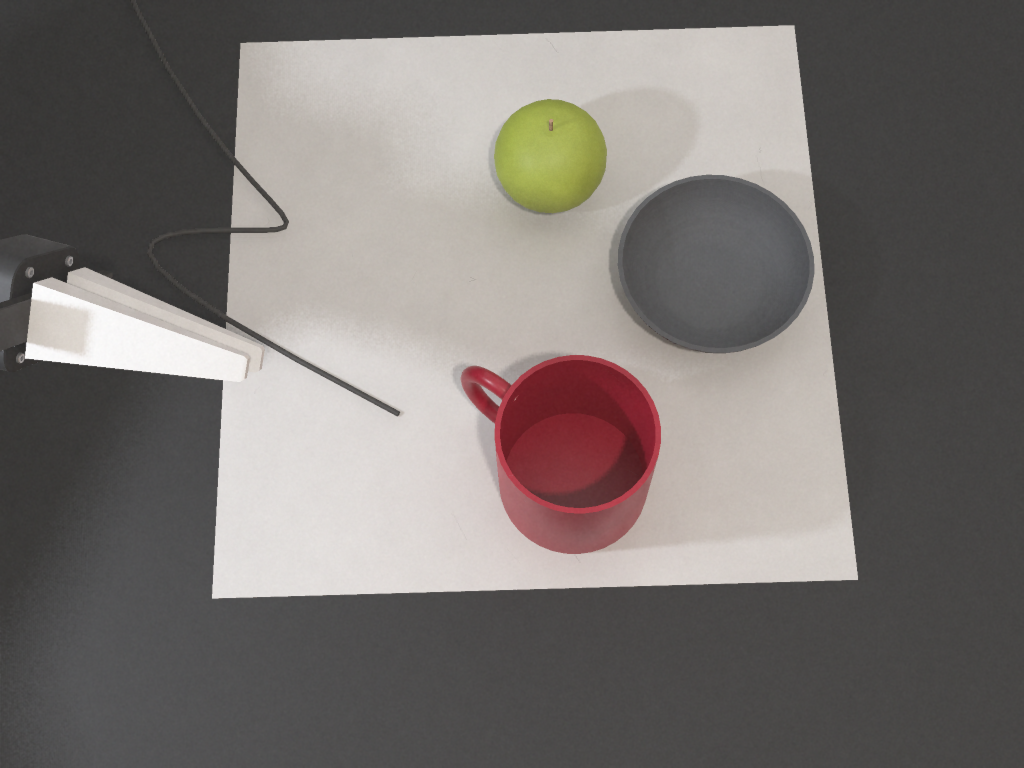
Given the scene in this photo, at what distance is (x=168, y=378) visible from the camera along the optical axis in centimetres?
84.8

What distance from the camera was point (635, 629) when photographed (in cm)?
78.9

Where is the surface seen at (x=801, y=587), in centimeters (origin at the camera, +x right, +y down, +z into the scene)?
(17.0, 12.0, 79.6)

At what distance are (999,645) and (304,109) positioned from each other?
55.6 centimetres

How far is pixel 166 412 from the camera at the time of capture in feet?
2.757

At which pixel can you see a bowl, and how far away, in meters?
(716, 263), 0.864 meters

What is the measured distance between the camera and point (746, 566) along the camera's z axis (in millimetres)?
800

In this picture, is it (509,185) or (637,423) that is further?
(509,185)

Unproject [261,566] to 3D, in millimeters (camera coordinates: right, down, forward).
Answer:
(-149, 109, 805)

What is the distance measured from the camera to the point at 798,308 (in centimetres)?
82.1

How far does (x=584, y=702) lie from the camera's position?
2.542ft

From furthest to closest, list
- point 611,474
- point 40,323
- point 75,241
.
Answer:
point 75,241 > point 611,474 > point 40,323

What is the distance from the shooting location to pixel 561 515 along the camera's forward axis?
2.374ft

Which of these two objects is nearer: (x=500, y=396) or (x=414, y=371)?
(x=500, y=396)

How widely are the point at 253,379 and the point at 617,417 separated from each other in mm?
229

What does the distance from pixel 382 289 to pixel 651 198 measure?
0.592 ft

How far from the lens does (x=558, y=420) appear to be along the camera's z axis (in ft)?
2.721

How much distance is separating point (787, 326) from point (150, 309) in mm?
387
